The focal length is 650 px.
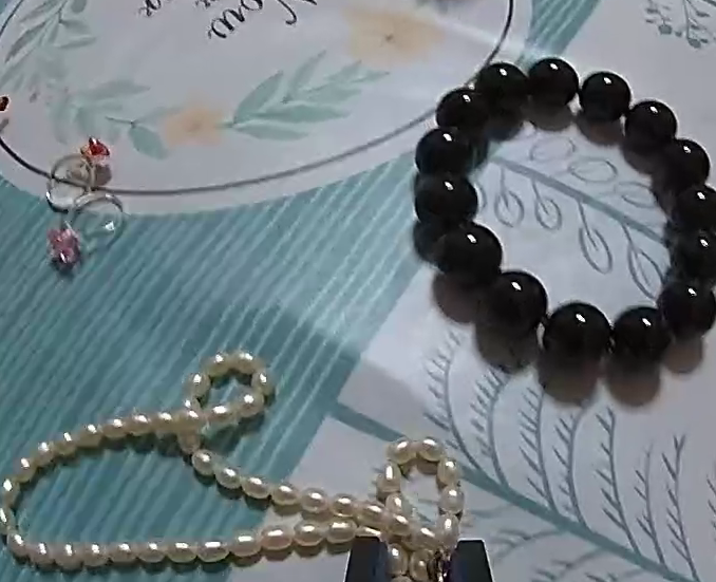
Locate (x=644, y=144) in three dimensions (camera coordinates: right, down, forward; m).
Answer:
(0.080, -0.045, 0.170)

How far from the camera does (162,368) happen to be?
0.147 meters

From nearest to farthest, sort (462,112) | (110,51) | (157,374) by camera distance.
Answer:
(157,374)
(462,112)
(110,51)

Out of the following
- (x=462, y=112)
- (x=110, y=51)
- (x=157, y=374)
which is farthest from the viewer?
(x=110, y=51)

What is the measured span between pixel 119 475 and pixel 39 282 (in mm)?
61

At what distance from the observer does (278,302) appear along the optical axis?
0.500ft

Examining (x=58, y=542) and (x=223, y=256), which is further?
(x=223, y=256)

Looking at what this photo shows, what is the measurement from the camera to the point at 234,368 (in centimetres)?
14.5

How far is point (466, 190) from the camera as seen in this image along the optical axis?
152 mm

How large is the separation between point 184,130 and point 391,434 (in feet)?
0.355

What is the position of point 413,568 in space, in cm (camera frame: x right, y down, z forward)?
(1.1, 5.6, 12.2)

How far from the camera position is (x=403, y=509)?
12.7cm

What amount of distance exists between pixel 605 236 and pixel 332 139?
0.255 ft

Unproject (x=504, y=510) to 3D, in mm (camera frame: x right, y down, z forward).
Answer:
(31, 45, 127)

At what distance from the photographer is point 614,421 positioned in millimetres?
136

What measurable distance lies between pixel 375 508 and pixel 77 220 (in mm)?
113

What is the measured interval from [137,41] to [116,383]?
12.6 centimetres

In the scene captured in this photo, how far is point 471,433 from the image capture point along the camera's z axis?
5.34 inches

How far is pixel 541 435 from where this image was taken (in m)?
0.135

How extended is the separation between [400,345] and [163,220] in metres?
0.073

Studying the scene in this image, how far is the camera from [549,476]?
5.12 inches

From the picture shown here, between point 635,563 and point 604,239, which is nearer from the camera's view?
point 635,563

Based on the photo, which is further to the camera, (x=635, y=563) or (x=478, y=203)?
(x=478, y=203)
